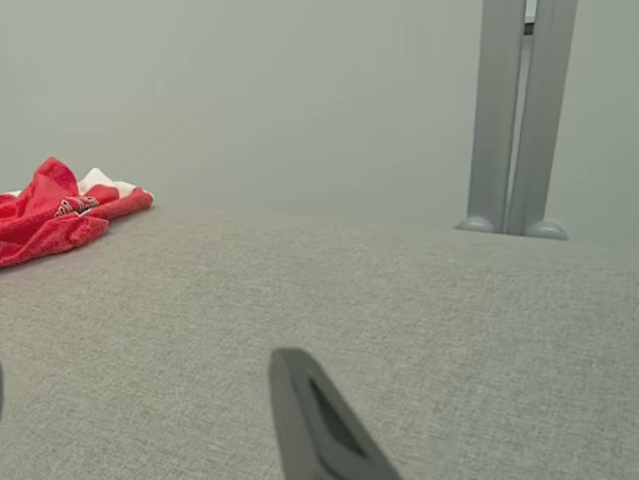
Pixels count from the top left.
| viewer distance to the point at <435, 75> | 77 cm |
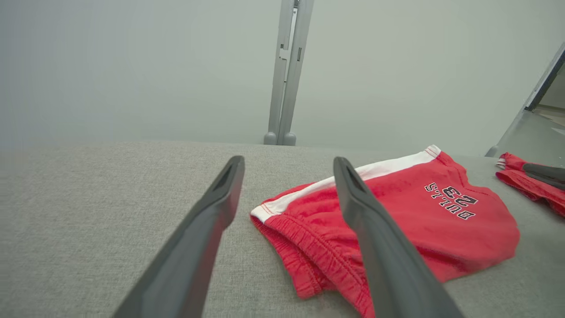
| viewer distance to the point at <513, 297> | 19 cm |
